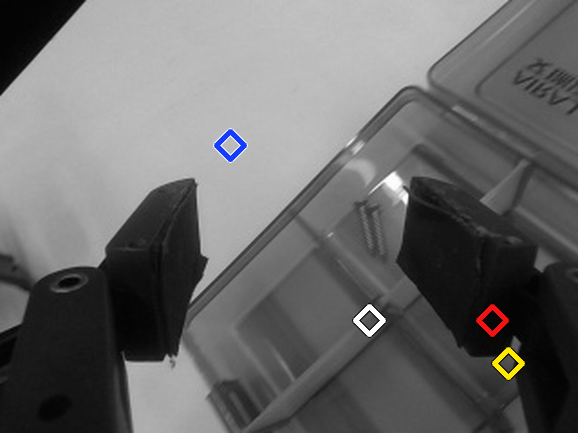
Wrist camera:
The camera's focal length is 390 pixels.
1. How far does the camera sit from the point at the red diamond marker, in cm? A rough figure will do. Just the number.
8
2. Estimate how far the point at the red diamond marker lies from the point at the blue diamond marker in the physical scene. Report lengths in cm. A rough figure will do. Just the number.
17
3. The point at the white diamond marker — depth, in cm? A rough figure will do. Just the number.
13
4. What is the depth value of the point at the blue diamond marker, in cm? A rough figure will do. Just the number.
22
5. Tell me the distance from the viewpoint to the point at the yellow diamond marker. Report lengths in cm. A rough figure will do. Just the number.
14
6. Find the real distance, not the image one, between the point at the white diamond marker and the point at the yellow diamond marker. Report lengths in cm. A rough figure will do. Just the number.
6
